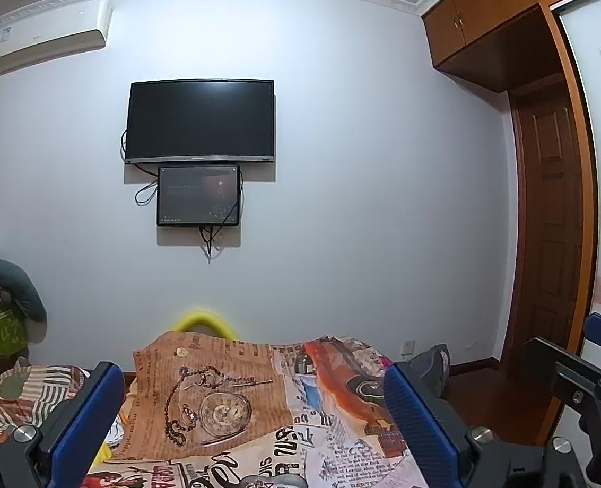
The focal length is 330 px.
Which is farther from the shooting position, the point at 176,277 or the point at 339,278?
the point at 339,278

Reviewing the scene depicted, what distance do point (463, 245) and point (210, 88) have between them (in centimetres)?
173.7

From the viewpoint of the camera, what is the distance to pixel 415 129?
5.922 feet

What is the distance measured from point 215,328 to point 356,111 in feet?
4.583

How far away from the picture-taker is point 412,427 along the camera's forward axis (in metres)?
0.095

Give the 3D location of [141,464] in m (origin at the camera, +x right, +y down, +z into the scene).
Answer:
(-0.300, 0.432, 0.475)

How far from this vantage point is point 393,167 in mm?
1778

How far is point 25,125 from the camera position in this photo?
1.257 m

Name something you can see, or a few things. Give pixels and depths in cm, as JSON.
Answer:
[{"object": "printed bedspread", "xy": [358, 462], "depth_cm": 46.0}]

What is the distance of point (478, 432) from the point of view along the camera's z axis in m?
0.075

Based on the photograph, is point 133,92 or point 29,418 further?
point 133,92

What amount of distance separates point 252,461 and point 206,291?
1.179 meters

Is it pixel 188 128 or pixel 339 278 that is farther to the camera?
pixel 339 278

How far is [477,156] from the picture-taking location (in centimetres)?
193.6

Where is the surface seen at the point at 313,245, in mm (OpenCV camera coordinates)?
(66, 9, 1689)

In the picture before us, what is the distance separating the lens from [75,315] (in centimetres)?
139.3

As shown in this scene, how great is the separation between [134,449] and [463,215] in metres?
2.074

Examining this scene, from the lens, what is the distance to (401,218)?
1805 millimetres
